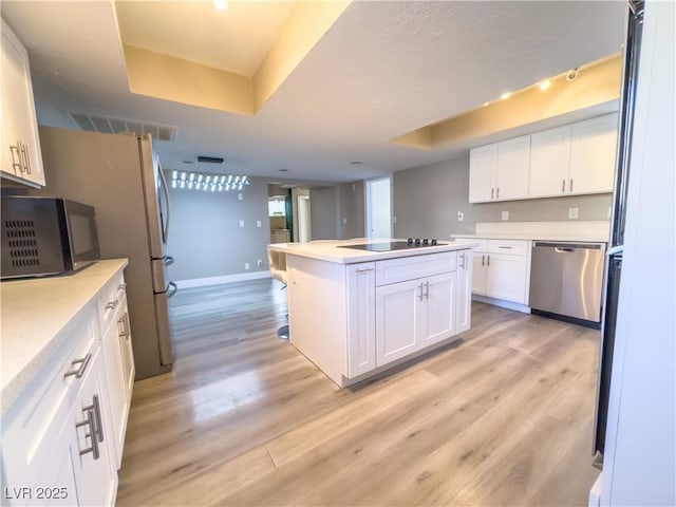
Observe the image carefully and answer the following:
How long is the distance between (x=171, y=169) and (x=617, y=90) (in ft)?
17.8

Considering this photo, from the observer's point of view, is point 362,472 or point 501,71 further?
point 501,71

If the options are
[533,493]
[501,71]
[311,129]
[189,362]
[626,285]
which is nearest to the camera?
[626,285]

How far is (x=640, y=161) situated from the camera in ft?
2.20

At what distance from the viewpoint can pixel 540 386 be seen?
177cm

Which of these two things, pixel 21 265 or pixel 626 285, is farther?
pixel 21 265

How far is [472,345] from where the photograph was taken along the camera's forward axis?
7.68 feet

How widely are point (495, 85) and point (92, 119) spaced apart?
3.28m

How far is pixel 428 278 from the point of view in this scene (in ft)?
6.64

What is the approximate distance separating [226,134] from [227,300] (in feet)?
7.23

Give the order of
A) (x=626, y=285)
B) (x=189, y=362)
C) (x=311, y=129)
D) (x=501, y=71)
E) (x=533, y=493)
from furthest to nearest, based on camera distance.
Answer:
(x=311, y=129) → (x=189, y=362) → (x=501, y=71) → (x=533, y=493) → (x=626, y=285)

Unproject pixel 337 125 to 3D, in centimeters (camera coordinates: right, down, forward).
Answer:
(-1, -122, 262)

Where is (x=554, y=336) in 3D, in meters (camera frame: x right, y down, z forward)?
(1.94, 0.74, 2.48)

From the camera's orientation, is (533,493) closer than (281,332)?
Yes

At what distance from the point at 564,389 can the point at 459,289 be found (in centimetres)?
88

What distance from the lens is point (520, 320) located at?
2.88 m

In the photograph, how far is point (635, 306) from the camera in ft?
2.26

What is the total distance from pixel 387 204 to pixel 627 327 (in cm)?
547

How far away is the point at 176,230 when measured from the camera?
4.70 meters

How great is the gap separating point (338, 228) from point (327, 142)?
145 inches

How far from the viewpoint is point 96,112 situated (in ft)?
7.36

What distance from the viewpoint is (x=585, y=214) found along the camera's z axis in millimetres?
2926

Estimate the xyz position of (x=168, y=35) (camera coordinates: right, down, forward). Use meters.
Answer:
(-1.08, -1.38, 1.75)
